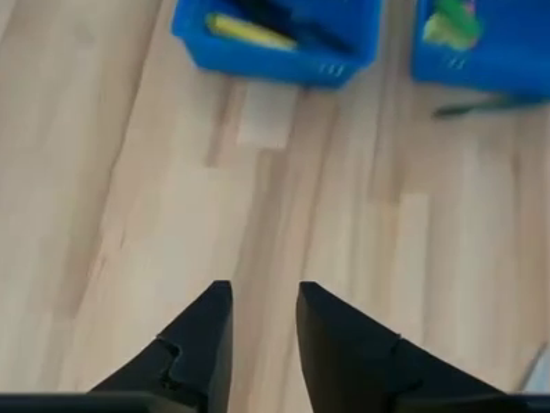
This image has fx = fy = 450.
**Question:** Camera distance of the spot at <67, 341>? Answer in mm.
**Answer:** The camera is 316 millimeters from the spot at <67, 341>.

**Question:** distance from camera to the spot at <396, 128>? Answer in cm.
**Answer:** Roughly 38.9 centimeters.

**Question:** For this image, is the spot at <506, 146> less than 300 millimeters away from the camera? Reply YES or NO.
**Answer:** NO

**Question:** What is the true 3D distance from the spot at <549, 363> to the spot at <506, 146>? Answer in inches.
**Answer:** The distance is about 6.7 inches.

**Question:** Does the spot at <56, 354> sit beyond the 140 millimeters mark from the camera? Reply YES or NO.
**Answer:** YES

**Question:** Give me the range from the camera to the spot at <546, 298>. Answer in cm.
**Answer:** The depth is 35.5 centimeters.

